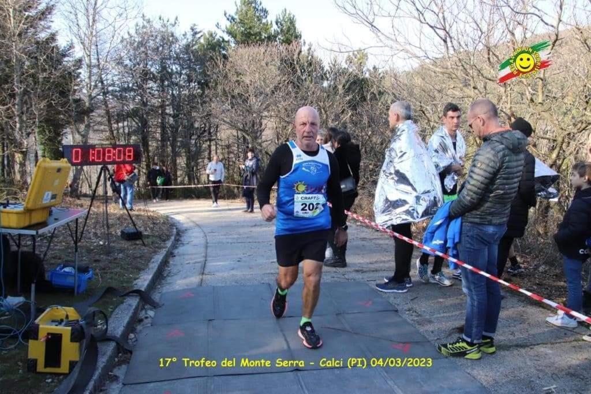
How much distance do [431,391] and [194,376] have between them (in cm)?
171

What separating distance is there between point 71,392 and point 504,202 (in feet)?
10.8

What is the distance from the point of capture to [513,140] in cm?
349

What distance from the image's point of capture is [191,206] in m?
17.6

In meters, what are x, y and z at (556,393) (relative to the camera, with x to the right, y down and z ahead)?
(1.78, 1.34, 3.25)

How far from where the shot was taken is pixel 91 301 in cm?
470

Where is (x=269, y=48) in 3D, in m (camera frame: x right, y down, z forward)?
(-1.31, -7.39, 23.69)

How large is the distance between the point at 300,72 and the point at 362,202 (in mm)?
11140

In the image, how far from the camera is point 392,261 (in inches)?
281

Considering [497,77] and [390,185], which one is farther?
[497,77]

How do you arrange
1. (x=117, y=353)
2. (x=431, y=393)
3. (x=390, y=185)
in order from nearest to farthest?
1. (x=431, y=393)
2. (x=117, y=353)
3. (x=390, y=185)

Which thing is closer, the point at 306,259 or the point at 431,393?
the point at 431,393

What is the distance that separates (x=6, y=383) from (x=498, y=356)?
363cm

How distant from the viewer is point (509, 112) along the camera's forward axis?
7.82 m

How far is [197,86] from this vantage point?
27.0 meters

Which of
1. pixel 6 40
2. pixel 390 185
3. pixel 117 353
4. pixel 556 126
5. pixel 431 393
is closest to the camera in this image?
pixel 431 393

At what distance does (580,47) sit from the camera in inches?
273

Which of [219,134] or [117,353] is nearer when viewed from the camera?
[117,353]

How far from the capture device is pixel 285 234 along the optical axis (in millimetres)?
4047

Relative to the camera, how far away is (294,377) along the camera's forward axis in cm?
352

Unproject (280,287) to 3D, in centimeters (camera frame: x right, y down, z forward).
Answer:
(-14, 85, 445)

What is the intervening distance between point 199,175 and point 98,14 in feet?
34.0

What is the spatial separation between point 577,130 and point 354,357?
218 inches
